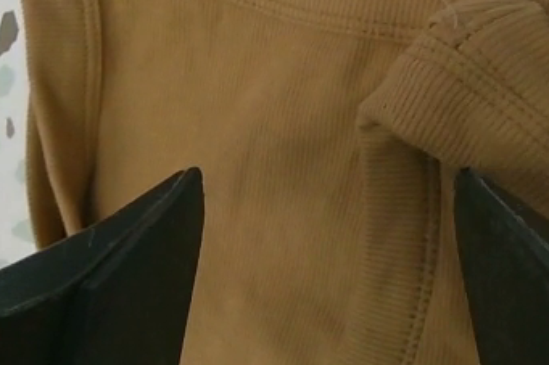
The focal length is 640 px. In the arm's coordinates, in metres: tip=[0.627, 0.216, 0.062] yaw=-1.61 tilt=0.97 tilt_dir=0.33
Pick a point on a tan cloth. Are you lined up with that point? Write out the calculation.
Tan cloth: at (329, 82)
Where the gripper would land if lowered straight down: (372, 175)
Error right in the image: about -0.018 m
Error up in the image: about 0.026 m
Image right, in the arm's axes = (cos(yaw), sin(yaw)) = (cos(-1.61), sin(-1.61)) = (-0.039, -0.999)
Image up, in the arm's axes = (-sin(yaw), cos(yaw)) = (0.999, -0.039)
Move = error right * image right + error up * image up = -0.018 * (-0.039, -0.999) + 0.026 * (0.999, -0.039) = (0.027, 0.017) m
New position = tip + move = (0.627, 0.216) + (0.027, 0.017) = (0.654, 0.233) m
Distance to move = sqrt(0.027^2 + 0.017^2) = 0.032 m
Lined up (within 0.02 m)? 0.032 >= 0.02, so no
